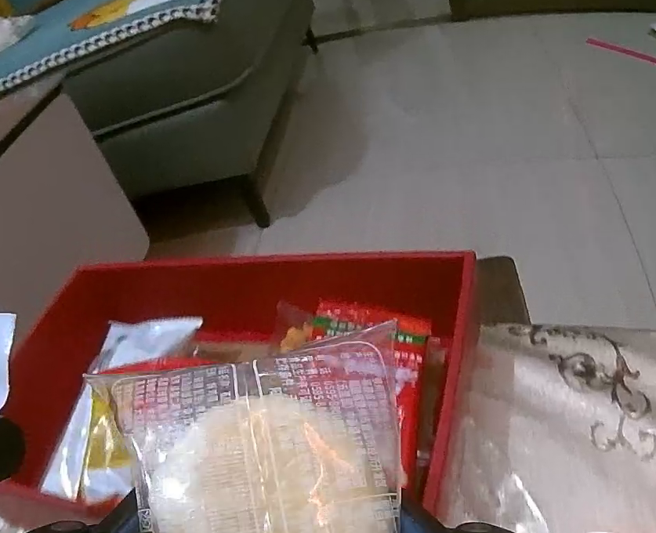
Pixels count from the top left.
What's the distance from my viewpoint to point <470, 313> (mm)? Around 290 millimetres
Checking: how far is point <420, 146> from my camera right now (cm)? Around 108.5 centimetres
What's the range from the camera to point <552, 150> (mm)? Around 980 millimetres
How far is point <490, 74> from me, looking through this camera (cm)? Around 127.1 centimetres
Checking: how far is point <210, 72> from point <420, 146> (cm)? Around 45.4 centimetres
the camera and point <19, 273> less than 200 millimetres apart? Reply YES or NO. NO
